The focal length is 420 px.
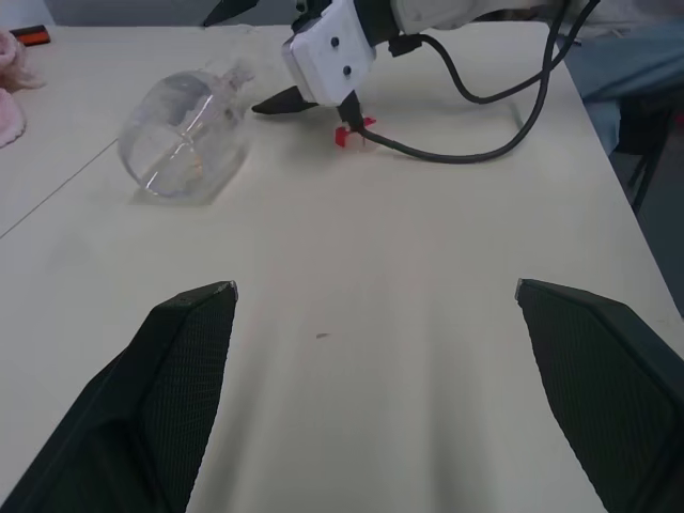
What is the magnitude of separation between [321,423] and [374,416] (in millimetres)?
23

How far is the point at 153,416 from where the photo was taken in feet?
0.200

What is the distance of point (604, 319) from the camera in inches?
2.85

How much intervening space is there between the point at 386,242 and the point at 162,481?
0.205 m

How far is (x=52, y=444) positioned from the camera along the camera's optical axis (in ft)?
0.183

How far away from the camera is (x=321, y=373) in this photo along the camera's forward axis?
0.633 feet

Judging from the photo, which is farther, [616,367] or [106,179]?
[106,179]

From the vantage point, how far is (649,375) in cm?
6.1

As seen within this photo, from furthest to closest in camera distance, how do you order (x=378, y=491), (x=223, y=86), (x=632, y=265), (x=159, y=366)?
(x=223, y=86)
(x=632, y=265)
(x=378, y=491)
(x=159, y=366)

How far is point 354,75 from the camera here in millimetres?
286

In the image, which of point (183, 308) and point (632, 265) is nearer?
point (183, 308)

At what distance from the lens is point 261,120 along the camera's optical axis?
0.379 metres

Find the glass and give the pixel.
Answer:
(187, 133)

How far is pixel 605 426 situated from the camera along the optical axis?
0.229 feet

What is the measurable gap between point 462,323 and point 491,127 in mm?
207

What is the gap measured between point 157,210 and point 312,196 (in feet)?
0.358

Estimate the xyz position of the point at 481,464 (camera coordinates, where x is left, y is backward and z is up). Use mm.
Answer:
(-53, -161, -81)

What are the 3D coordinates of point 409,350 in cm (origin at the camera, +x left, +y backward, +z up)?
(-3.1, -20.0, -4.5)
